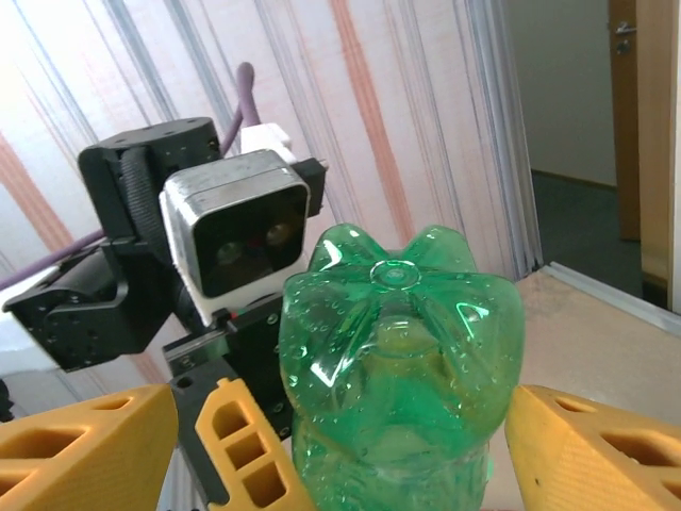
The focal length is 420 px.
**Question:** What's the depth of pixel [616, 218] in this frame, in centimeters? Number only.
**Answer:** 230.1

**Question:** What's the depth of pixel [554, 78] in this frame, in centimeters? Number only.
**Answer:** 250.7

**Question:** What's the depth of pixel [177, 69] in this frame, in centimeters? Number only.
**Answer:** 59.2

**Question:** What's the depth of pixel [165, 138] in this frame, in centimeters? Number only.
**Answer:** 19.2

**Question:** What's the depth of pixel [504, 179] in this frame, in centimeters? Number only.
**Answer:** 82.0

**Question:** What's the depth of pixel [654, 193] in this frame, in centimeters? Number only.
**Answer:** 65.5

